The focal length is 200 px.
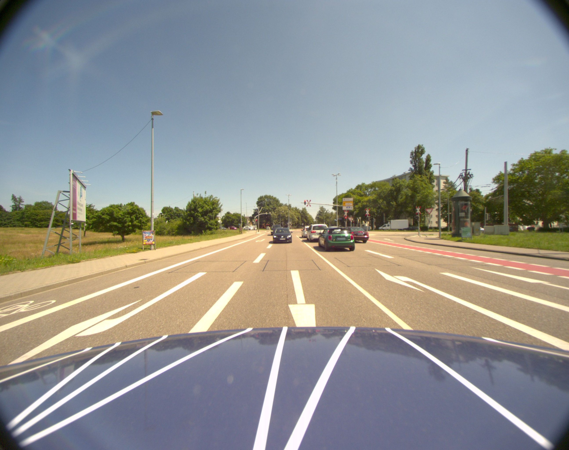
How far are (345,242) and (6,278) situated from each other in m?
13.2

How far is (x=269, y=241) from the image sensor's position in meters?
21.9

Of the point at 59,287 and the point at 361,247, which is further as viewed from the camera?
the point at 361,247

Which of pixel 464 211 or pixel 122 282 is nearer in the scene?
pixel 122 282

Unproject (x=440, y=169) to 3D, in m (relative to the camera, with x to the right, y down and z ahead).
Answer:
(18.08, -6.72, 23.29)

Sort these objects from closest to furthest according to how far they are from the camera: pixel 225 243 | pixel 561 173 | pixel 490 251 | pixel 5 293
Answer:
pixel 5 293
pixel 490 251
pixel 225 243
pixel 561 173

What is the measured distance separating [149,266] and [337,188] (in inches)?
1821

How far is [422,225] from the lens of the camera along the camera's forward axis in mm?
61166

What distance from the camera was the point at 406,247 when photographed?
1471 centimetres

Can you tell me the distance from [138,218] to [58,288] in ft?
120

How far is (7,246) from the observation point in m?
31.7

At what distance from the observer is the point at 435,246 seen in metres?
17.0

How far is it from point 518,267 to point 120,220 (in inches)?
1720

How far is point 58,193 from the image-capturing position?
16292 millimetres

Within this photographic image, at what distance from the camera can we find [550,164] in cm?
4290

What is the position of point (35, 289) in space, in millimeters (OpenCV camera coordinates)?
(-6606, 1631, 5284)

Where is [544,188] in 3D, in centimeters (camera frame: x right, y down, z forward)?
(5695, -846, 4396)

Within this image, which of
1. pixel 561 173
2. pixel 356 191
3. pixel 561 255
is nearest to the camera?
pixel 561 255

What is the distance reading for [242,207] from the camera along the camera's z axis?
126 ft

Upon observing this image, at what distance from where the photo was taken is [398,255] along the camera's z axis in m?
10.8

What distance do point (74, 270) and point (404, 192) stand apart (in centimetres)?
6678

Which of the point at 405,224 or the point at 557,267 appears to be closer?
the point at 557,267

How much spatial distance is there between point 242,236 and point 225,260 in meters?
22.2
